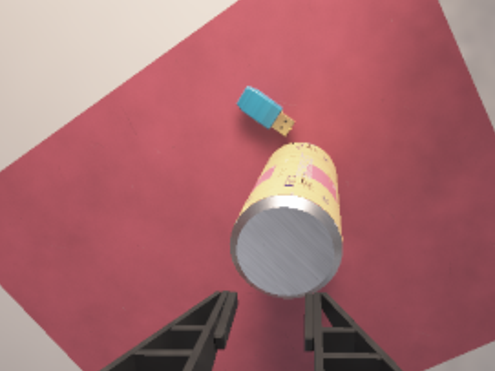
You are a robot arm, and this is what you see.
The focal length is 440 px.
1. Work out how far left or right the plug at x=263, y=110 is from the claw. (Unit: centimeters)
2.3 centimeters left
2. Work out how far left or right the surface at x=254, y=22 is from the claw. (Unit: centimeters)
2.8 centimeters left
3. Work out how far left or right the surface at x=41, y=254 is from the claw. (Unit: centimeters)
21.2 centimeters left
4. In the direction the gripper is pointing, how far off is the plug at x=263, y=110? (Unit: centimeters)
21.1 centimeters
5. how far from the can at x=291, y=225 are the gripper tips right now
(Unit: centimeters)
8.7 centimeters
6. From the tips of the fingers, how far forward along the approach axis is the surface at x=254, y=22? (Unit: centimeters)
22.1 centimeters
